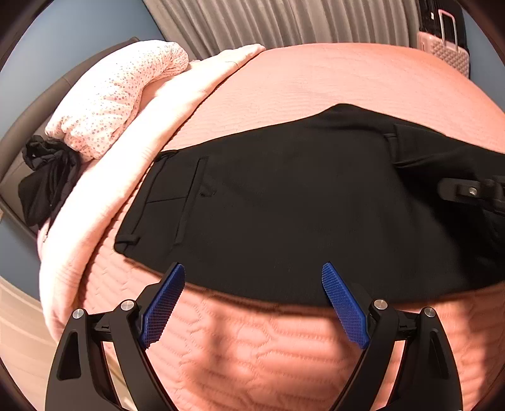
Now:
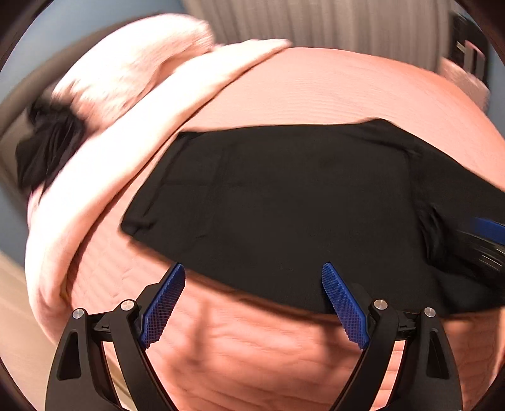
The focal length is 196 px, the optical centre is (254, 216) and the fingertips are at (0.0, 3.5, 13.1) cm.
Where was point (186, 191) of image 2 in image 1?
[165, 206]
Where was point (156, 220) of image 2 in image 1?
[140, 236]
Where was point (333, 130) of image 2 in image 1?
[298, 125]
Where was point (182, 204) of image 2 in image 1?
[161, 217]
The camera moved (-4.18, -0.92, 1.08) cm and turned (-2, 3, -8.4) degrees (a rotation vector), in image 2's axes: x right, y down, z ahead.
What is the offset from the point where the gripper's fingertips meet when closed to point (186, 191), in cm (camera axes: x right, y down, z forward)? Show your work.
Match in image 1: (165, 206)
Lens distortion: too large to triangulate
Depth ≈ 20.9 cm
Right of the camera ≈ -7.5 cm
Down from the camera ≈ -2.8 cm
Offset = (right, down, depth) - fingertips = (-7.5, -2.8, 20.9) - (0.0, 3.5, 13.1) = (-7.5, -6.3, 7.8) cm
Would closing now pinch that exact spot? no
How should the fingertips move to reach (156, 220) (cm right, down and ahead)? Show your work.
Match in image 1: (140, 236)
Lens distortion: too large to triangulate
Depth ≈ 19.1 cm
Right of the camera ≈ -10.4 cm
Down from the camera ≈ 0.4 cm
Offset = (right, down, depth) - fingertips = (-10.4, 0.4, 19.1) - (0.0, 3.5, 13.1) = (-10.4, -3.1, 6.0) cm
Would closing now pinch that exact spot? no
